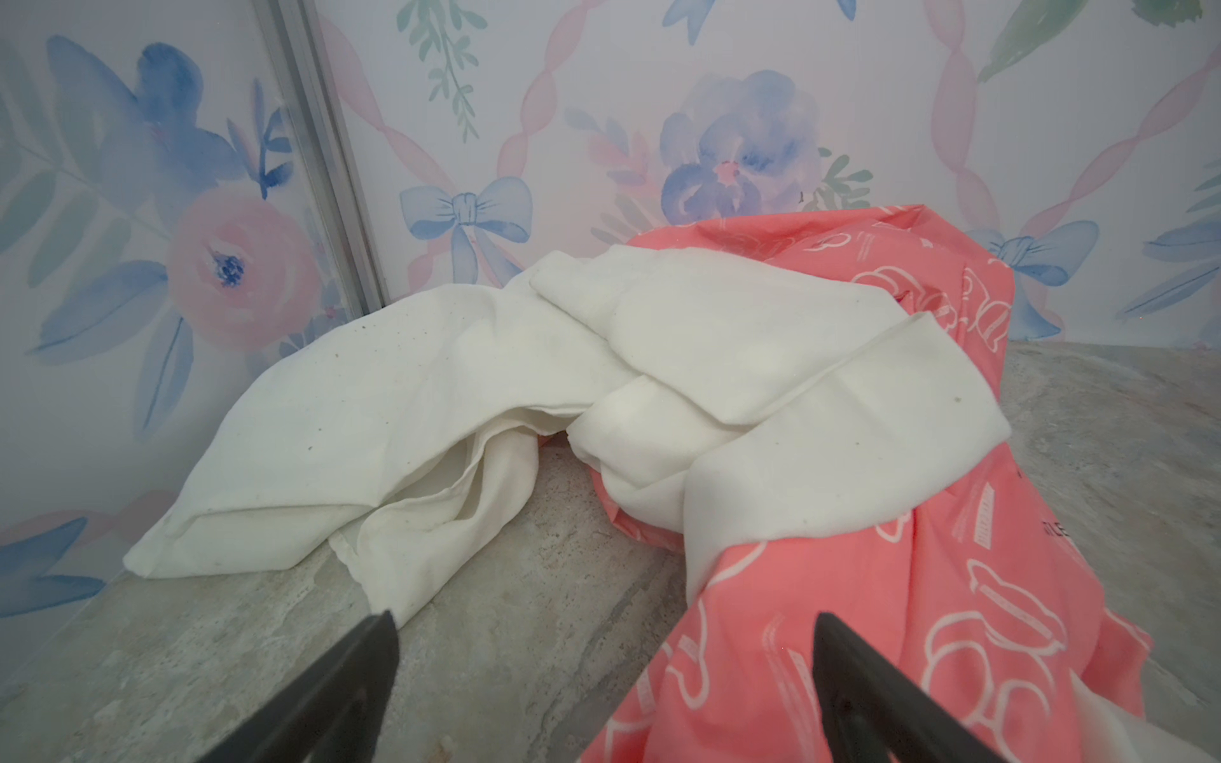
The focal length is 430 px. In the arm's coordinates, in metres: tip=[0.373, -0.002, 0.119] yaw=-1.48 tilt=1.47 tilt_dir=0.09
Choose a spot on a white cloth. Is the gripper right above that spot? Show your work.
White cloth: at (773, 409)
Spot straight below the gripper: (597, 728)
Gap right in the picture ≈ 0.071 m
Gap up in the picture ≈ 0.087 m
Picture right, in the arm's axes = (cos(yaw), sin(yaw)) = (cos(-1.48), sin(-1.48)) = (0.091, -0.996)
Picture up, in the arm's axes = (-sin(yaw), cos(yaw)) = (0.996, 0.091)
Move = gap right × picture right + gap up × picture up = 0.071 × (0.091, -0.996) + 0.087 × (0.996, 0.091) = (0.093, -0.063) m
Target = tip + move = (0.373, -0.002) + (0.093, -0.063) = (0.466, -0.065) m
Length of the move = √(0.093² + (-0.063)²) = 0.112 m
Lined up (within 0.02 m)? 0.112 ≥ 0.02, so no
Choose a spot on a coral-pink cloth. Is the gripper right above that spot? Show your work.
Coral-pink cloth: at (968, 589)
Spot straight below the gripper: (597, 728)
Gap right in the picture ≈ 0.129 m
Gap up in the picture ≈ 0.036 m
Picture right, in the arm's axes = (cos(yaw), sin(yaw)) = (cos(-1.48), sin(-1.48)) = (0.091, -0.996)
Picture up, in the arm's axes = (-sin(yaw), cos(yaw)) = (0.996, 0.091)
Move = gap right × picture right + gap up × picture up = 0.129 × (0.091, -0.996) + 0.036 × (0.996, 0.091) = (0.048, -0.125) m
Target = tip + move = (0.373, -0.002) + (0.048, -0.125) = (0.421, -0.127) m
Length of the move = √(0.048² + (-0.125)²) = 0.134 m
Lined up (within 0.02 m)? 0.134 ≥ 0.02, so no
